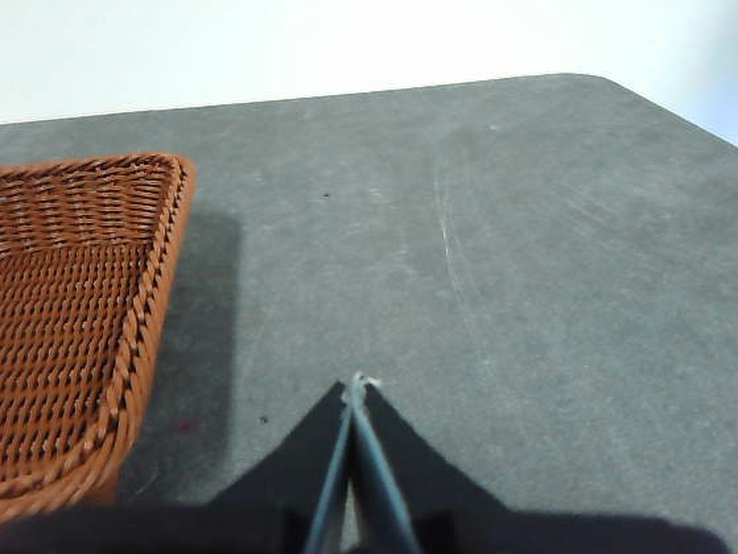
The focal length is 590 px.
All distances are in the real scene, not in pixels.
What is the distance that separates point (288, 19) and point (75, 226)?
1.255ft

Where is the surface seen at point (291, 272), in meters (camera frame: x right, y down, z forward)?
(-0.052, -0.003, 0.398)

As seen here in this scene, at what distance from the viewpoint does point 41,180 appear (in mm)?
392

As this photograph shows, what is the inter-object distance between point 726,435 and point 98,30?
0.677m

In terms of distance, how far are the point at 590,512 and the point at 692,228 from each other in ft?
0.858

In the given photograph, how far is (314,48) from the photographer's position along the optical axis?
27.26 inches

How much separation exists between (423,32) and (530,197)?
324 millimetres

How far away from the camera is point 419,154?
0.557m

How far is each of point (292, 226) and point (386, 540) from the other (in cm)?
37.6

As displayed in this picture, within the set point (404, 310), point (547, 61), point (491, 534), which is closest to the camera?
point (491, 534)

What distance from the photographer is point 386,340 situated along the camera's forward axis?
33.6 cm

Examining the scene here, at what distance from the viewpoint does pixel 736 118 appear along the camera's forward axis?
0.840 meters

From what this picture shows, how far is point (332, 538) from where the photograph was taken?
9.8 cm

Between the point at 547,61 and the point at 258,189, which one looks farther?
the point at 547,61

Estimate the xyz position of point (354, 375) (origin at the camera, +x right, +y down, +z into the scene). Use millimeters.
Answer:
(-8, 52, 314)

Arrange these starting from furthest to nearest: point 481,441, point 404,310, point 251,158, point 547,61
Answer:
point 547,61 → point 251,158 → point 404,310 → point 481,441

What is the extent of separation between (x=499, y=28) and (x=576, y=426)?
57.1 centimetres

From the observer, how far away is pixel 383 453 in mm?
94

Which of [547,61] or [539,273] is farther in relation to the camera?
[547,61]

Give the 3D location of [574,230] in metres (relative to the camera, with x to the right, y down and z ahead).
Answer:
(0.147, -0.034, 0.430)

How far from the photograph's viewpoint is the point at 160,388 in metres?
0.307

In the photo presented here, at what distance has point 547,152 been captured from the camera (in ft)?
1.808

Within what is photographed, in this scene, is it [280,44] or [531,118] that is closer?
[531,118]
